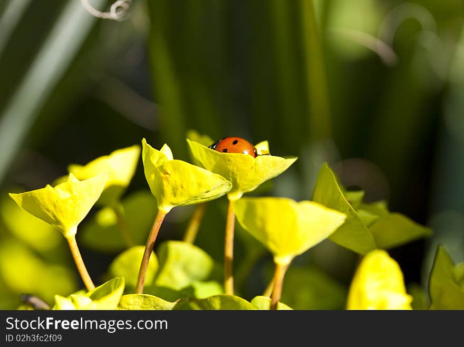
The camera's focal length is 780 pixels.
camera-to-plant stem located at (229, 250) distance ... 0.12 metres
depth of the green leaf located at (287, 224) ... 0.10 metres
estimated 3D distance, the green leaf located at (287, 224) to the ladybug's red shell located at (234, 146) ... 0.02 metres
pixel (62, 191) depth value ... 0.11 metres
the ladybug's red shell camera distance ... 0.12 metres
pixel (235, 159) distance from viewpoint ... 0.11 metres
spatial distance the plant stem located at (229, 250) to pixel (463, 298) ... 0.04 metres
